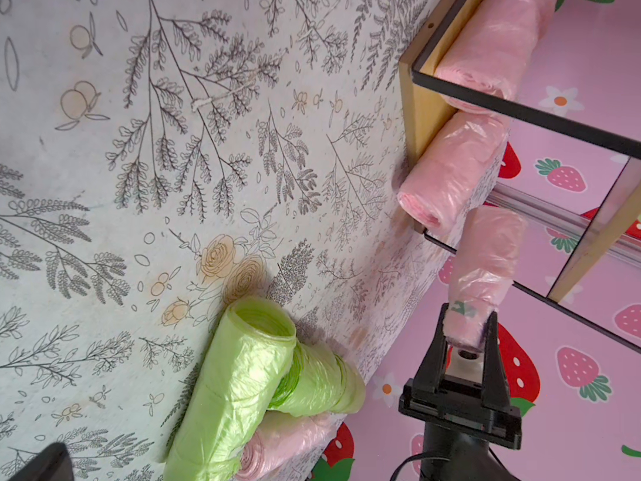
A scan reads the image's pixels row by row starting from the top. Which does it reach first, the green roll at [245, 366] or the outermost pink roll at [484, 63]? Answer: the outermost pink roll
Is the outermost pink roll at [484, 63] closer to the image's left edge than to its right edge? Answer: no
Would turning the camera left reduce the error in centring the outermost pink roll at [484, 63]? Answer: no
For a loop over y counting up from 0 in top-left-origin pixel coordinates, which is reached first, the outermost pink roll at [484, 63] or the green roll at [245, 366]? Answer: the outermost pink roll
